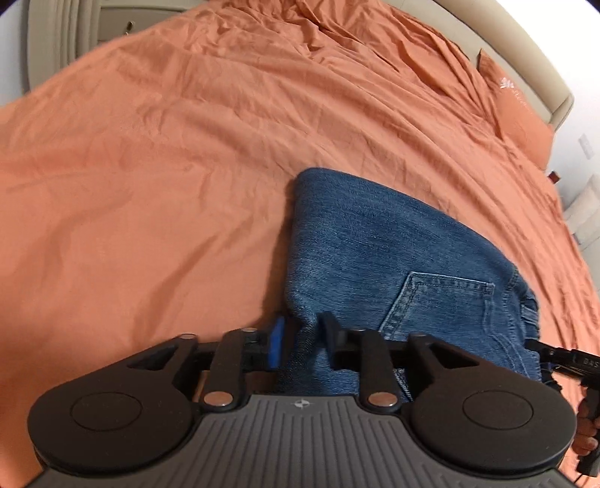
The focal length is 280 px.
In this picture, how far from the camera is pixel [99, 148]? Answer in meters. About 0.147 m.
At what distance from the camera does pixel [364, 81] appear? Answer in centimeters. 43.5 cm or so.
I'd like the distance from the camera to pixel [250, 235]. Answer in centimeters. 17.2 cm from the camera.
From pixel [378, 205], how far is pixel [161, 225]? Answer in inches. 5.8 in or so.
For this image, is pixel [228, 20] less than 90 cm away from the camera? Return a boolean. True
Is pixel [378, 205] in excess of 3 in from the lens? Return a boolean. True
